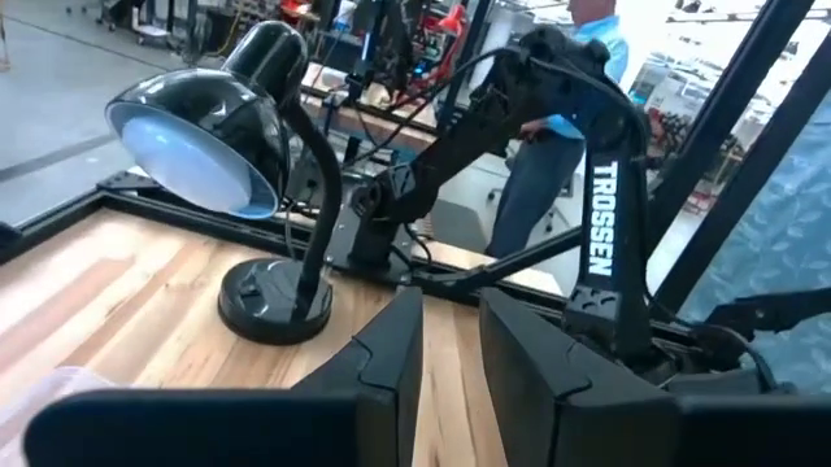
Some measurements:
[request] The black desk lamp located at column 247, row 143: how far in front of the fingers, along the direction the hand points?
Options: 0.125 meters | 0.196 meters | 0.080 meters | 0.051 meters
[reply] 0.196 meters
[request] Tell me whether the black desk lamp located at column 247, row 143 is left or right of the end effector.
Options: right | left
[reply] left
